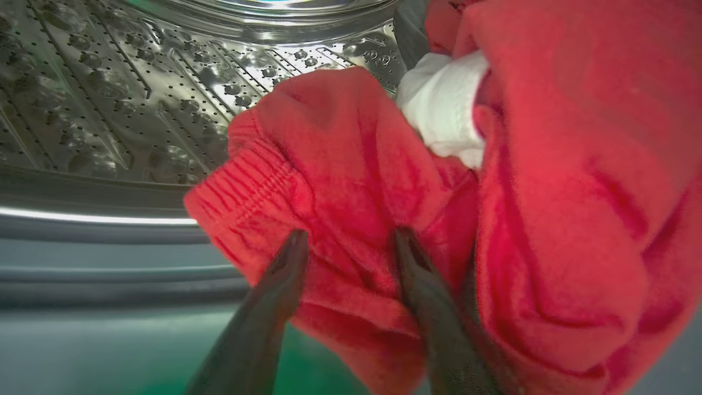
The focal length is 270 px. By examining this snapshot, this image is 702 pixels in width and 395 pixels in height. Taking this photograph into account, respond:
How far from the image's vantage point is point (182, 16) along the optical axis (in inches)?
11.25

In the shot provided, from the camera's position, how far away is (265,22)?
319 mm

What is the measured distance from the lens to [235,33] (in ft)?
1.020

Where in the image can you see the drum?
[110, 99]

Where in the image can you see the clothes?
[357,164]
